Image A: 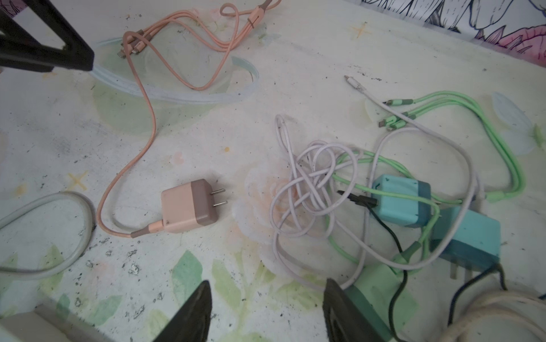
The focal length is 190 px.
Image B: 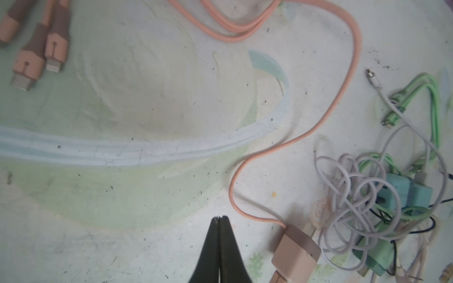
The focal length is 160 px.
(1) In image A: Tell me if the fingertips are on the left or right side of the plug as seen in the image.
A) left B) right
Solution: B
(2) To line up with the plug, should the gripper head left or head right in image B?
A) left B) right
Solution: B
